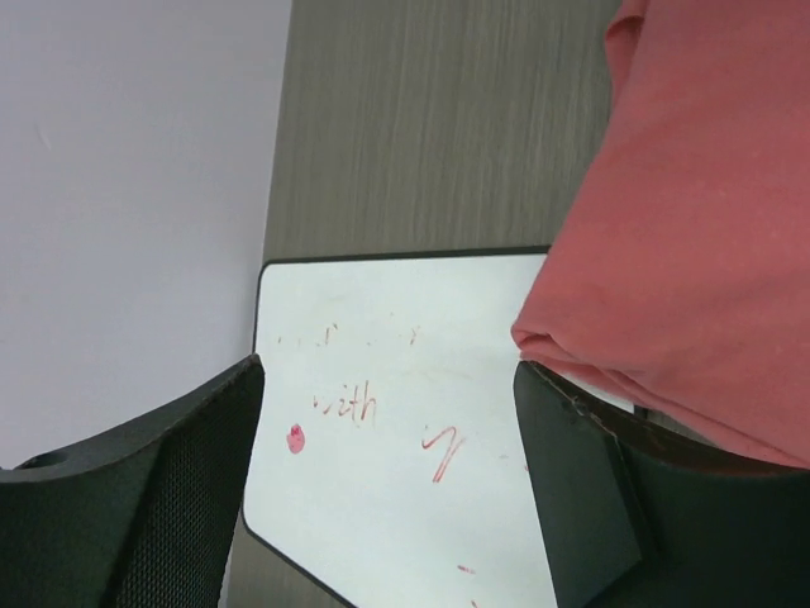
> Does the TCP fall short of the salmon t-shirt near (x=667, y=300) after 1.5 in along its heading?
(1) No
(2) Yes
2
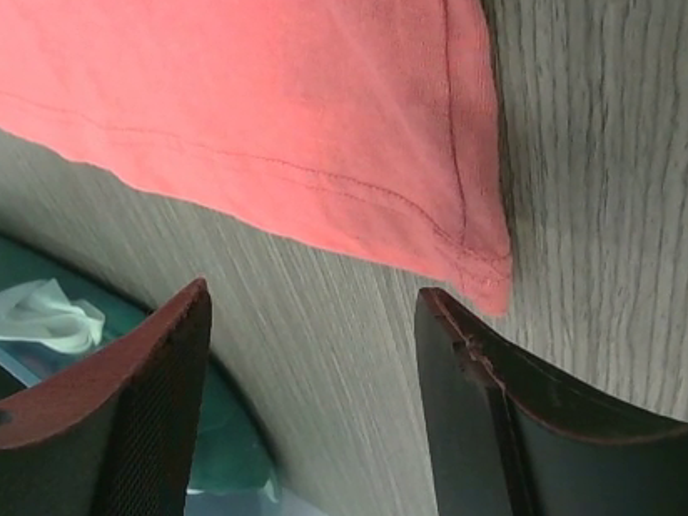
> Does the TCP fall short of the salmon t-shirt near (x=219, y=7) after 1.4 in along its heading?
(1) No
(2) Yes
2
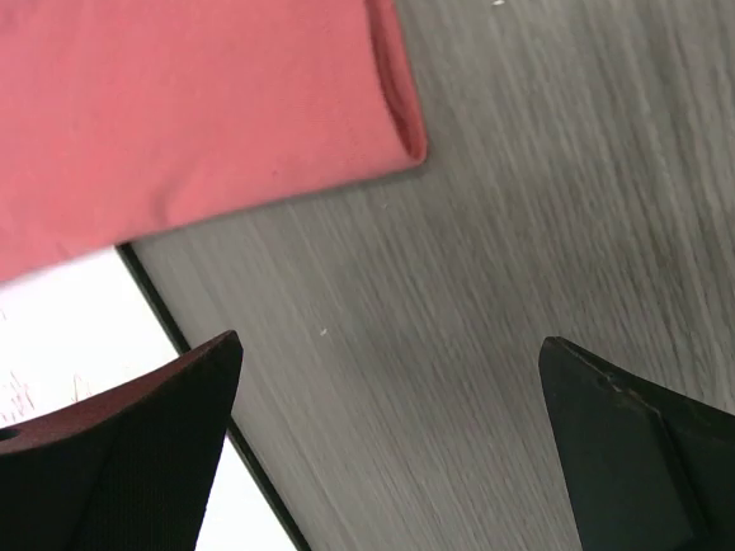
> Does the TCP fall short of the white board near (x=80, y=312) after 7 in along its heading?
(1) No
(2) Yes
1
